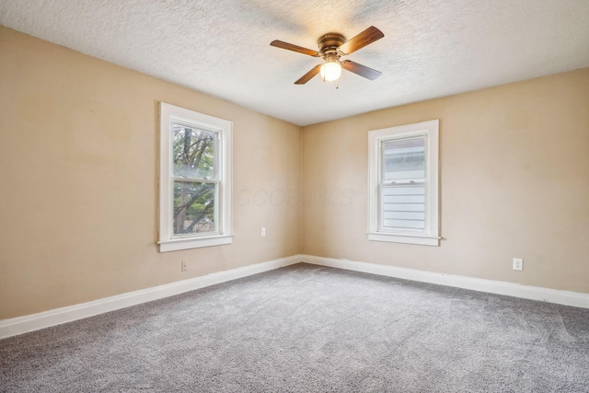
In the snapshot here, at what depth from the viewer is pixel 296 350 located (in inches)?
82.7

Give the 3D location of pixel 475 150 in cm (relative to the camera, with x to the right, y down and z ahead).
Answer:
(224, -57, 359)

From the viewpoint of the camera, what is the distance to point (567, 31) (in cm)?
234

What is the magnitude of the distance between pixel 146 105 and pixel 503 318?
4.17 meters

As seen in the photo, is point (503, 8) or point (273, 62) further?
point (273, 62)

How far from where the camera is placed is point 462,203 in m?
3.68

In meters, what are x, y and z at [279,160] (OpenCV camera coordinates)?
(-0.25, -0.60, 4.85)

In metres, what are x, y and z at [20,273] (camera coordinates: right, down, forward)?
(-2.23, 0.63, 2.37)

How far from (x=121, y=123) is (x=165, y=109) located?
1.67ft

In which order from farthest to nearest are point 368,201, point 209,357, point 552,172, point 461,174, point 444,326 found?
point 368,201 → point 461,174 → point 552,172 → point 444,326 → point 209,357

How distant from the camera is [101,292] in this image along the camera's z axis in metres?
2.81

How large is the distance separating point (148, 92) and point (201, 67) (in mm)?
700

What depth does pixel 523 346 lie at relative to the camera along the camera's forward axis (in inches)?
85.1

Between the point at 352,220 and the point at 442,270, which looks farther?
the point at 352,220

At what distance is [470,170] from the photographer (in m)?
3.62

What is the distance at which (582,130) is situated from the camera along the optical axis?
2996 mm

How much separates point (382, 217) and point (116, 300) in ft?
11.6

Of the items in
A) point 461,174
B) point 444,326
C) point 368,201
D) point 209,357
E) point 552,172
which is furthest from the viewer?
point 368,201

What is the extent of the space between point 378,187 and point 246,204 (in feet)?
6.62

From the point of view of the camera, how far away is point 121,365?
1.89 metres

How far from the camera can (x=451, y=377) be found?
1778 mm

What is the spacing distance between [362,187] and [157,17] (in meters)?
3.37

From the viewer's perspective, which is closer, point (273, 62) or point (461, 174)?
point (273, 62)
